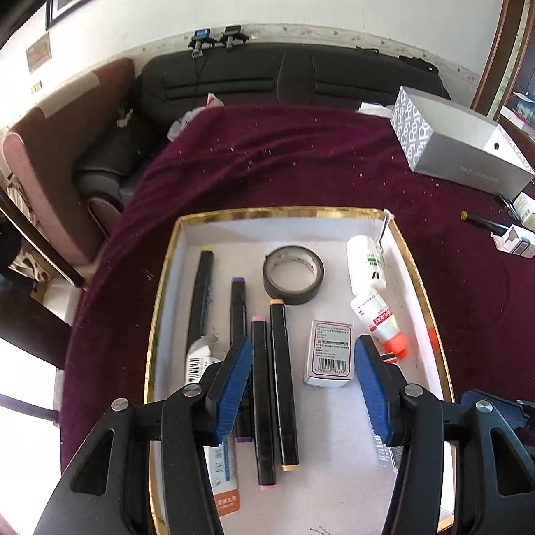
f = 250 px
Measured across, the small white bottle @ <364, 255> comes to 1.3 in.
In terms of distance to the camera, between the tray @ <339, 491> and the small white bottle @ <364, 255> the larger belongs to the small white bottle.
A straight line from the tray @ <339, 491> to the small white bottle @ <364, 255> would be 8.3 in long.
